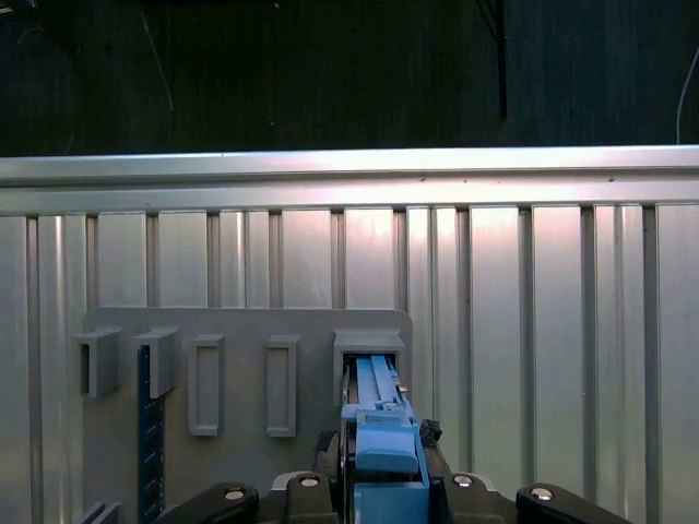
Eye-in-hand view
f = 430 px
Weighing the spot at pixel 343,45 against the spot at pixel 595,417 for camera distance, the nearer is the spot at pixel 595,417.
When the spot at pixel 457,355 and the spot at pixel 221,132 are compared by distance to the camera, the closer is the spot at pixel 457,355.
Along the camera's viewing axis, the spot at pixel 674,445 is 27.3 cm out.
In the real scene, the spot at pixel 177,503 and the spot at pixel 343,45 are separated by 109.7 cm, point to point.
